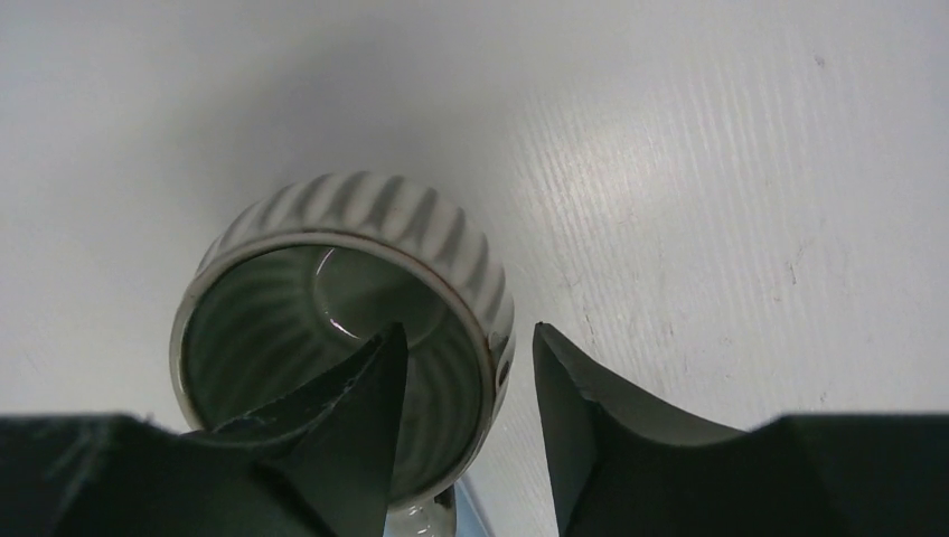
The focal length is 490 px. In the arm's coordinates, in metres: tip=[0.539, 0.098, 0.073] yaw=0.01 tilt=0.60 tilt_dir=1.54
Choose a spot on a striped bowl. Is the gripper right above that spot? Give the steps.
Striped bowl: pixel (311, 269)
Spot straight below the gripper: (474, 333)
Offset right in the image ~ -0.062 m
Offset up in the image ~ 0.010 m
Image right, in the arm's axes = (cos(yaw), sin(yaw)) = (cos(0.01), sin(0.01)) = (1.000, 0.010)
Image up, in the arm's axes = (-sin(yaw), cos(yaw)) = (-0.010, 1.000)
Move = offset right * image right + offset up * image up = -0.062 * (1.000, 0.010) + 0.010 * (-0.010, 1.000) = (-0.062, 0.009) m
New position = tip + move = (0.539, 0.098) + (-0.062, 0.009) = (0.477, 0.107) m
Length of the move = sqrt((-0.062)**2 + 0.009**2) = 0.063 m
Lined up (within 0.02 m)? 0.063 >= 0.02, so no
